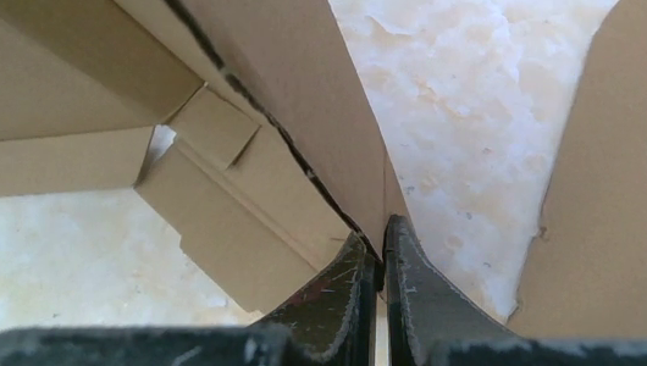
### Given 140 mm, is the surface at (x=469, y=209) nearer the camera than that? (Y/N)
N

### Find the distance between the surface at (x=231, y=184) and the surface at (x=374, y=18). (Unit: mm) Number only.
112

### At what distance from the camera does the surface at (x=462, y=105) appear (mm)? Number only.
242

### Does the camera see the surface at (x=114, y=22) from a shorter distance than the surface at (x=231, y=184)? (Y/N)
Y

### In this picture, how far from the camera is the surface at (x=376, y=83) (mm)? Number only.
256

